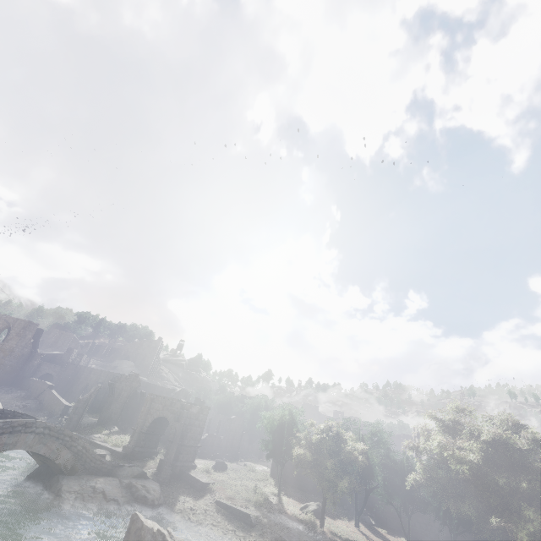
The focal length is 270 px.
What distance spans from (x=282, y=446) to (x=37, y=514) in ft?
70.6

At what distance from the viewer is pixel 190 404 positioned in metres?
31.8

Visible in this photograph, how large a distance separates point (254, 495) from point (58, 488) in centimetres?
1603

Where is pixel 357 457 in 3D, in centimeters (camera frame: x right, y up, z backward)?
(808, -1729, -2498)

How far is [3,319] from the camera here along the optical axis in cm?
4600

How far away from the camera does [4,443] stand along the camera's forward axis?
16.0 m

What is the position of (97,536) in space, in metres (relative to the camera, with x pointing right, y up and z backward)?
(-10.74, -16.52, -16.81)

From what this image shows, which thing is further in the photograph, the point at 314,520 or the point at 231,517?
the point at 314,520

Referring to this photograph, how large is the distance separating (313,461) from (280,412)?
26.8 feet

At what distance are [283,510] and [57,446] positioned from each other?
19675 millimetres

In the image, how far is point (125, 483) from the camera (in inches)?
825

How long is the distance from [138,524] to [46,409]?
1310 inches

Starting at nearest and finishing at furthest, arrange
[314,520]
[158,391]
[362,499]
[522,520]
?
[522,520]
[314,520]
[362,499]
[158,391]

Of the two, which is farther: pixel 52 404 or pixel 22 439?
pixel 52 404

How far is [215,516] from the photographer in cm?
2134

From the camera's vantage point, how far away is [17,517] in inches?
659

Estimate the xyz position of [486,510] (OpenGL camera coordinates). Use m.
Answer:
(16.16, -17.93, -20.23)

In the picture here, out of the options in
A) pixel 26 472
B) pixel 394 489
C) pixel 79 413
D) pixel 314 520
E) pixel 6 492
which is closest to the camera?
pixel 6 492

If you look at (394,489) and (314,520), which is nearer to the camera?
(314,520)

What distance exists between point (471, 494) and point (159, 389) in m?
52.5

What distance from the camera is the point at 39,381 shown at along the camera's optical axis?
41.8m

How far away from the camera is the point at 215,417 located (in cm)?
6831

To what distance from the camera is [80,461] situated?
19.9 m
